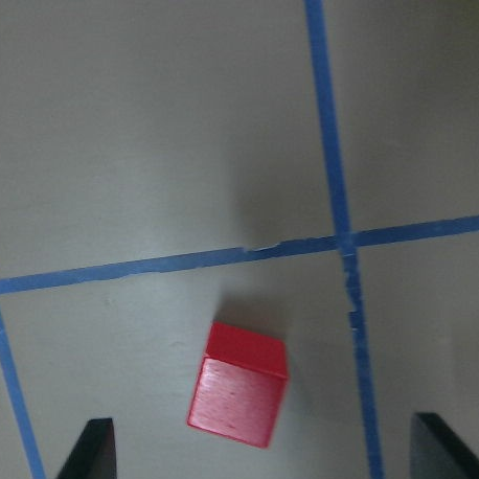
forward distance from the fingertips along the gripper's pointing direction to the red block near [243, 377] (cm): 9
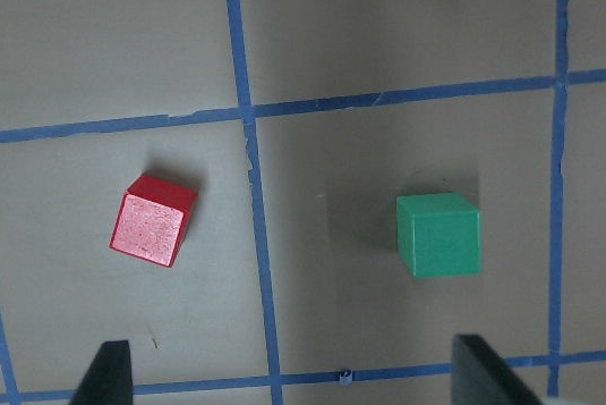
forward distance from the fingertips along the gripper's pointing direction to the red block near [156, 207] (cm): 22
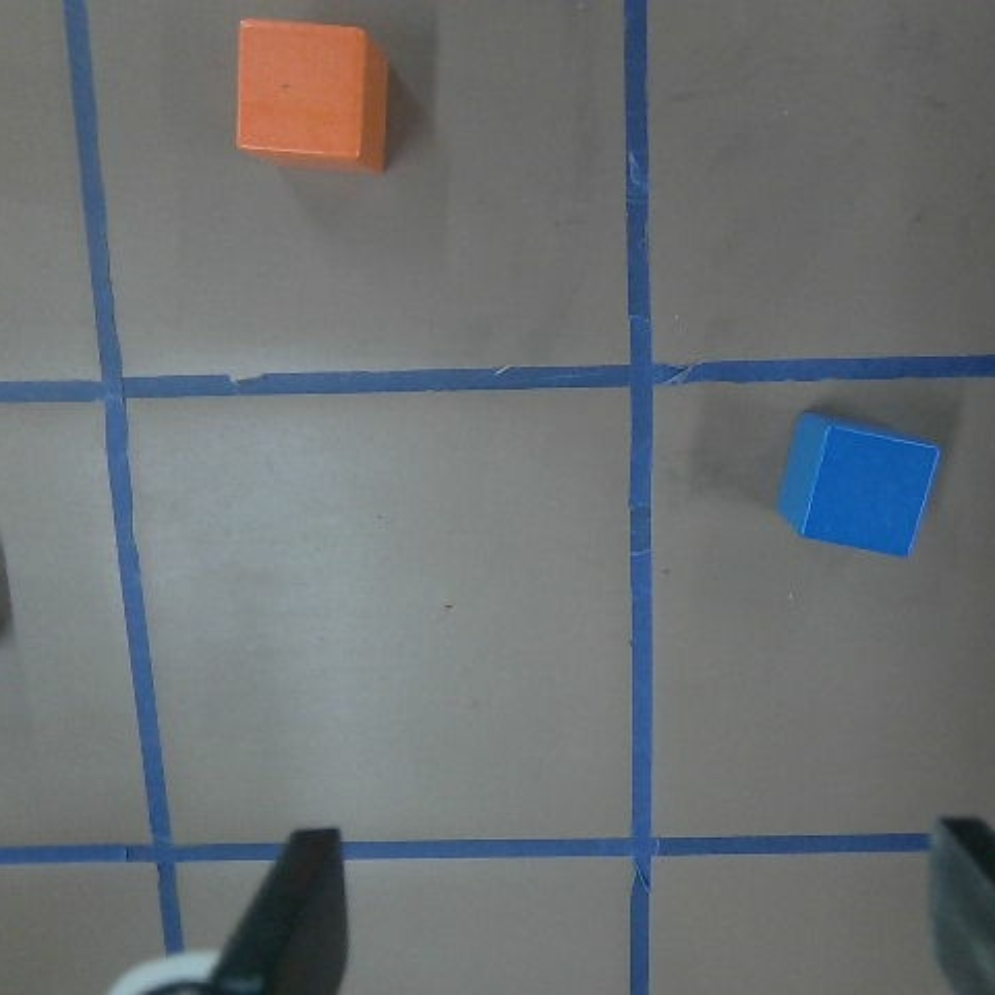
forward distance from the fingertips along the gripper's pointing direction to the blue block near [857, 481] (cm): 25
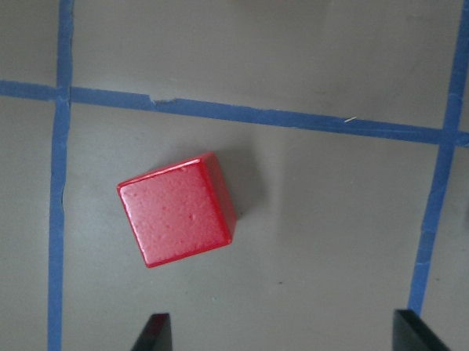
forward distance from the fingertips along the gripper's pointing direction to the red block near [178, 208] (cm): 4
